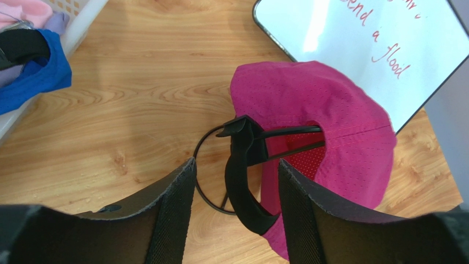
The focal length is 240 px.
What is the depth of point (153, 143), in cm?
33.9
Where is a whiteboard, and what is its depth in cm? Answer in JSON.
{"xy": [393, 42], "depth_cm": 46.9}
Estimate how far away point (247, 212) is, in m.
0.145
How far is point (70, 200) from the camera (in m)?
0.281
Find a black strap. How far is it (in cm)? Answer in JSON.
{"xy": [23, 43], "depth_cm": 16.1}
